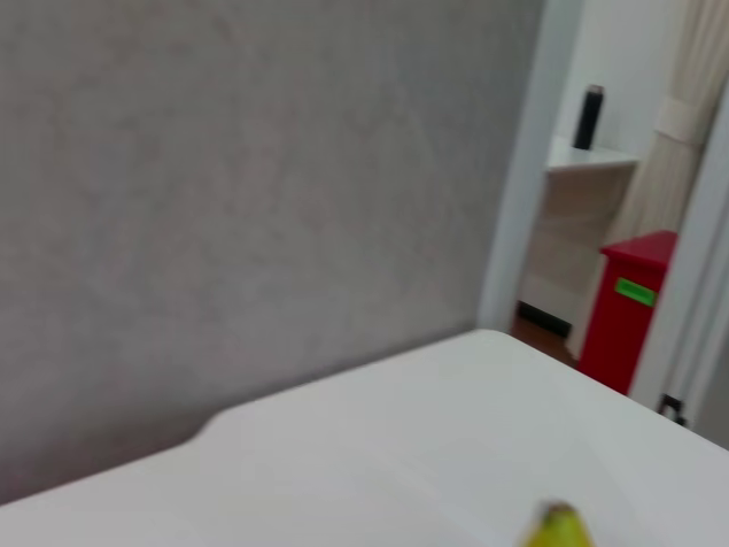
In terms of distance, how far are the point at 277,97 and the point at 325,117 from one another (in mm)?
52

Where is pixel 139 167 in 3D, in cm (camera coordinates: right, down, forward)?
(-15.0, -7.1, 46.8)

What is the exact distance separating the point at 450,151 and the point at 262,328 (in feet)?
0.835

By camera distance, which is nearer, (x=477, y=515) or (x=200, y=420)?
(x=477, y=515)

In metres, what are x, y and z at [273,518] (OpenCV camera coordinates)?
(-0.061, 0.164, 0.470)

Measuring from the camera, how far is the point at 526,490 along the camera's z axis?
539 millimetres

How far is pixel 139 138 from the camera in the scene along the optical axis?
461mm

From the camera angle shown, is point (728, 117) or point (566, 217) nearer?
point (728, 117)

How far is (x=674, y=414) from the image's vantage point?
154.6 centimetres

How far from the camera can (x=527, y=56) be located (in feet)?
2.340

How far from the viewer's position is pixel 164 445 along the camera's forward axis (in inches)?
22.43

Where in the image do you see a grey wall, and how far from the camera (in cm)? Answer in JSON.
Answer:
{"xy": [227, 180], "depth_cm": 52.0}

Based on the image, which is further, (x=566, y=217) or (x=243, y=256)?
(x=566, y=217)

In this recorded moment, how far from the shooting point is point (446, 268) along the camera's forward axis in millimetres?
753

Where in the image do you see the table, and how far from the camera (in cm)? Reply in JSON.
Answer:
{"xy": [377, 445], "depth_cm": 56.5}

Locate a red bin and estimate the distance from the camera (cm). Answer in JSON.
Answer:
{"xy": [629, 307], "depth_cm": 172.7}

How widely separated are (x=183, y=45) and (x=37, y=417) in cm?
27.1

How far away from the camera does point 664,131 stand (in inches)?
78.60

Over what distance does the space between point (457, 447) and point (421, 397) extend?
7.7 cm

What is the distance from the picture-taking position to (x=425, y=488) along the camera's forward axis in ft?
1.716
